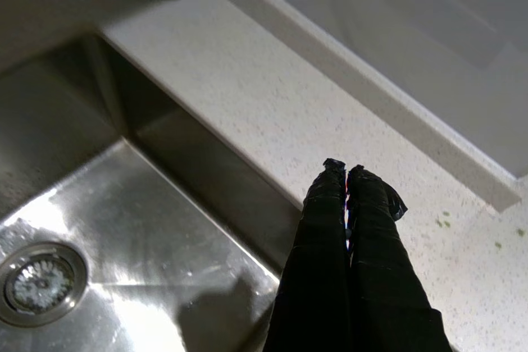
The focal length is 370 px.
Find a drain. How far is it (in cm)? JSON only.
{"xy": [39, 281], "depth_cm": 50.8}
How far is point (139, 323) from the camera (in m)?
0.52
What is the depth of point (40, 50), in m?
0.41
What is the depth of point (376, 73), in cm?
43.9
